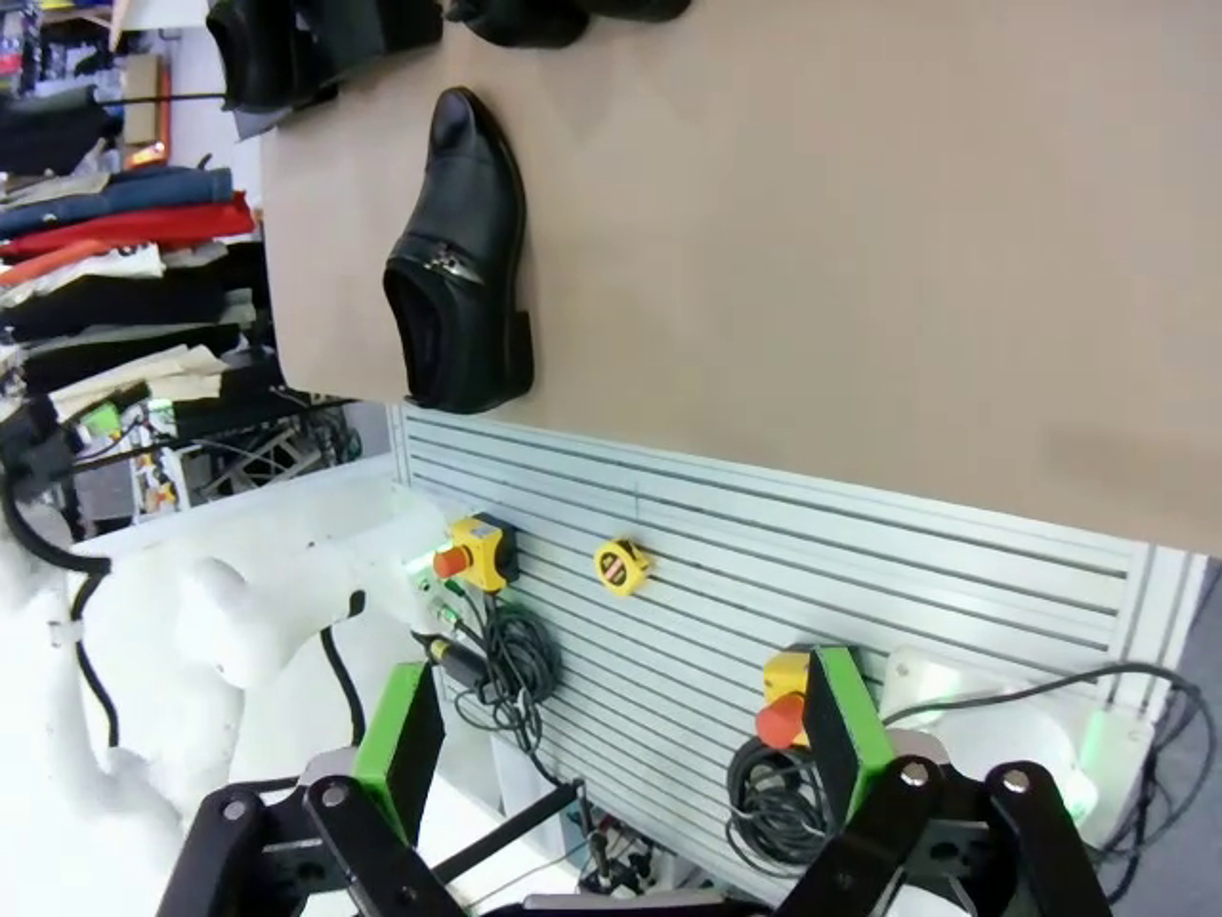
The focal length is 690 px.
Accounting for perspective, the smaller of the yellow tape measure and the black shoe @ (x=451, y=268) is the yellow tape measure.
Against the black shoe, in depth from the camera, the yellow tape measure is farther.
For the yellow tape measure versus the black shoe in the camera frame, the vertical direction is down.
